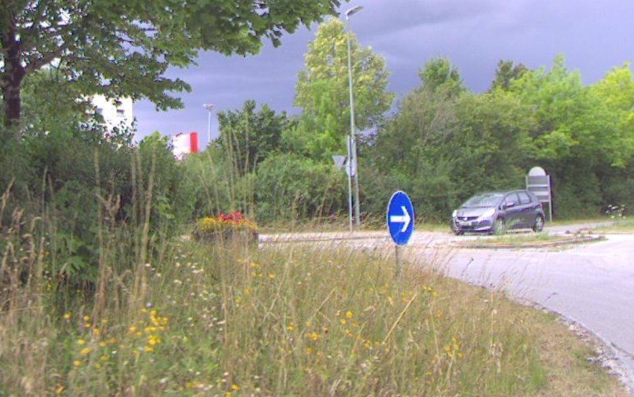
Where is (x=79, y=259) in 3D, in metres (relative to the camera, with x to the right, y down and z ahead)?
(-1.94, 0.49, 6.48)

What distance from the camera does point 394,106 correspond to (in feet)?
130

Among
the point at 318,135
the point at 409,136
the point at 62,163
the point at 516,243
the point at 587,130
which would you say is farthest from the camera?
the point at 587,130

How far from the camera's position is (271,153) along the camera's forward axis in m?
31.9

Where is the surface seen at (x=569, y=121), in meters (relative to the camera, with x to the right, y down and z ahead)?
(11.84, -3.67, 42.60)

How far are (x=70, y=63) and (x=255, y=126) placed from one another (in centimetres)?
1940

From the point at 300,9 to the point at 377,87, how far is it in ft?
111

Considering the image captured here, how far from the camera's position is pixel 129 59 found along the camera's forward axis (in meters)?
12.9

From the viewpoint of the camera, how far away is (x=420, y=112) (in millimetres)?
38407

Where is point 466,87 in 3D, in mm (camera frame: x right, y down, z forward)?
(6363, -4715, 37720)

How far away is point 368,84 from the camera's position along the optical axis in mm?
37799

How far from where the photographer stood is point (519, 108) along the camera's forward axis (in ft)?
125

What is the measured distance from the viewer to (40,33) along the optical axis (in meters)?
15.2

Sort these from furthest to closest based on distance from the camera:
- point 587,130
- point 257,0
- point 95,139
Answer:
point 587,130 > point 95,139 > point 257,0

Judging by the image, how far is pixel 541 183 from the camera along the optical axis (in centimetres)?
4094

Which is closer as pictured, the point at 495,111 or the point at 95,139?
the point at 95,139

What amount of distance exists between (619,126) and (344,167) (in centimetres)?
2763

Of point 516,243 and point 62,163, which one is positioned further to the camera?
point 516,243

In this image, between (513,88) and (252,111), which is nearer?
(252,111)

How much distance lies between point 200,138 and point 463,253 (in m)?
18.9

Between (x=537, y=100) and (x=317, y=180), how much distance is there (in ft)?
50.9

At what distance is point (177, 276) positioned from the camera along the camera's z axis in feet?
22.8

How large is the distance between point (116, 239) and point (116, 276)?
0.37 metres
